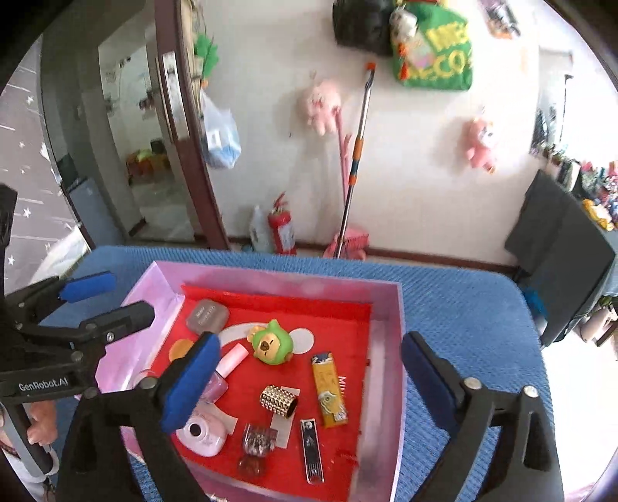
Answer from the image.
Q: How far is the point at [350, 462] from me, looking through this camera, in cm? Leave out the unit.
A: 15.4
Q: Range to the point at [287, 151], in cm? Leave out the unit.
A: 103.6
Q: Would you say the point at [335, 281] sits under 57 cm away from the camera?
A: yes
